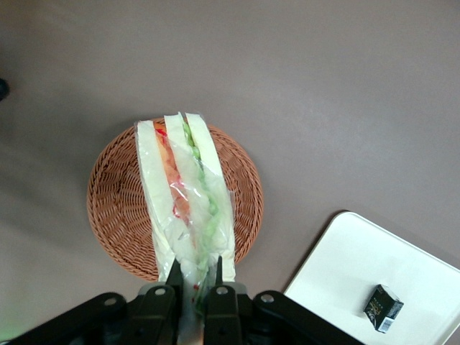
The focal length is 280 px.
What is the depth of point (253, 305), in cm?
11.1
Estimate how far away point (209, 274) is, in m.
0.136
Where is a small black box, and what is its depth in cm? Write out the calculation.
Position in the image: (384, 305)
Edges: (373, 323), (392, 292)
Size in the image = √((392 - 373)² + (323 - 292)²) = 36 px
Real size ≈ 7.3 cm
Distance = focal length · real size / size in the image = 280 · 7.3 / 36 = 56.8 cm
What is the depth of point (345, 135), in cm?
50.7
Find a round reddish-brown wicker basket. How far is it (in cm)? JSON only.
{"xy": [116, 203], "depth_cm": 49.8}
